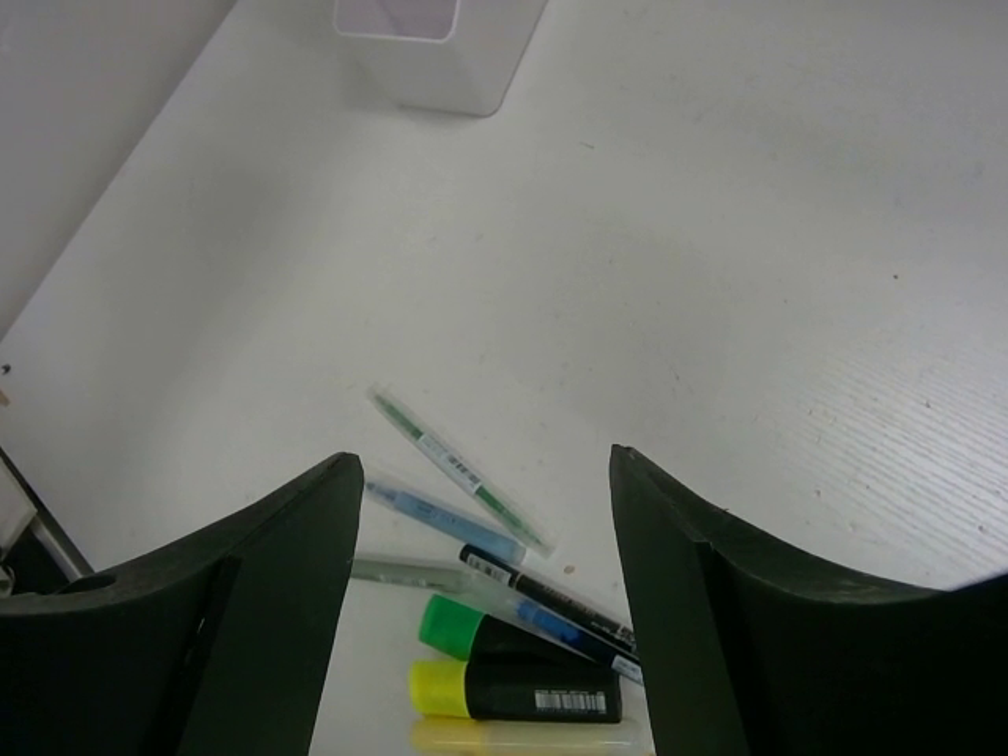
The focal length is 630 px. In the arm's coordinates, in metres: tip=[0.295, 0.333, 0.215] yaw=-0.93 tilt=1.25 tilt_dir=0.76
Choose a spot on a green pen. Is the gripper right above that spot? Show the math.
Green pen: at (435, 449)
Where the gripper would land: (627, 540)
Error right in the image ≈ -0.107 m
Error up in the image ≈ 0.057 m
Image right, in the arm's axes = (cos(yaw), sin(yaw)) = (cos(-0.93), sin(-0.93)) = (0.598, -0.802)
Image up, in the arm's axes = (-sin(yaw), cos(yaw)) = (0.802, 0.598)
Move = error right * image right + error up * image up = -0.107 * (0.598, -0.802) + 0.057 * (0.802, 0.598) = (-0.018, 0.120) m
Target = tip + move = (0.295, 0.333) + (-0.018, 0.120) = (0.277, 0.453) m
Length of the move = sqrt((-0.018)^2 + 0.120^2) = 0.121 m
Lined up (within 0.02 m)? 0.121 >= 0.02, so no
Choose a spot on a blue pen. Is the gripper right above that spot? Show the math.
Blue pen: at (452, 523)
Where the gripper would land: (627, 540)
Error right in the image ≈ -0.093 m
Error up in the image ≈ 0.014 m
Image right, in the arm's axes = (cos(yaw), sin(yaw)) = (cos(-0.93), sin(-0.93)) = (0.598, -0.802)
Image up, in the arm's axes = (-sin(yaw), cos(yaw)) = (0.802, 0.598)
Move = error right * image right + error up * image up = -0.093 * (0.598, -0.802) + 0.014 * (0.802, 0.598) = (-0.044, 0.083) m
Target = tip + move = (0.295, 0.333) + (-0.044, 0.083) = (0.251, 0.416) m
Length of the move = sqrt((-0.044)^2 + 0.083^2) = 0.094 m
Lined up (within 0.02 m)? 0.094 >= 0.02, so no
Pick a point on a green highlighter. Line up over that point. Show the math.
Green highlighter: at (460, 630)
Where the gripper would land: (627, 540)
Error right in the image ≈ -0.086 m
Error up in the image ≈ -0.042 m
Image right, in the arm's axes = (cos(yaw), sin(yaw)) = (cos(-0.93), sin(-0.93)) = (0.598, -0.802)
Image up, in the arm's axes = (-sin(yaw), cos(yaw)) = (0.802, 0.598)
Move = error right * image right + error up * image up = -0.086 * (0.598, -0.802) + (-0.042) * (0.802, 0.598) = (-0.085, 0.044) m
Target = tip + move = (0.295, 0.333) + (-0.085, 0.044) = (0.210, 0.377) m
Length of the move = sqrt((-0.085)^2 + 0.044^2) = 0.096 m
Lined up before the move (within 0.02 m)? 0.096 >= 0.02, so no
